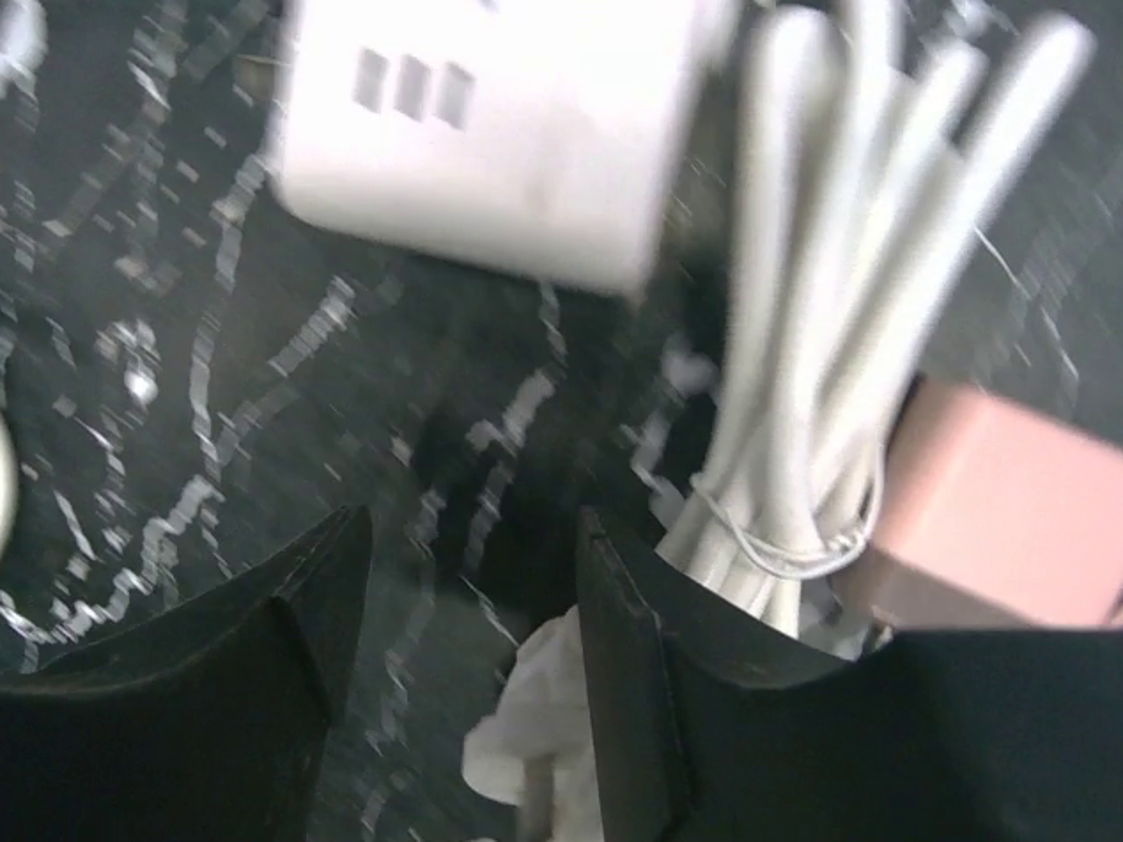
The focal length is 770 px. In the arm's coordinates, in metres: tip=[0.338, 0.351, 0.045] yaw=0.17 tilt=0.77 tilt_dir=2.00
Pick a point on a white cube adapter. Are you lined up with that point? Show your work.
White cube adapter: pixel (482, 116)
Spot straight below the gripper: (500, 495)
Offset right in the image ~ 0.012 m, ignoring height (the point only appears left of the landing spot because of the viewpoint)
Offset up in the image ~ 0.066 m
Image right, in the arm's axes = (cos(yaw), sin(yaw)) = (cos(0.17), sin(0.17)) = (0.986, 0.169)
Image up, in the arm's axes = (-sin(yaw), cos(yaw)) = (-0.169, 0.986)
Move = offset right * image right + offset up * image up = 0.012 * (0.986, 0.169) + 0.066 * (-0.169, 0.986) = (0.001, 0.067) m
Goal = tip + move = (0.338, 0.351) + (0.001, 0.067) = (0.339, 0.418) m
Distance to move = sqrt(0.001**2 + 0.067**2) = 0.067 m
Lined up (within 0.02 m)? 0.067 >= 0.02, so no
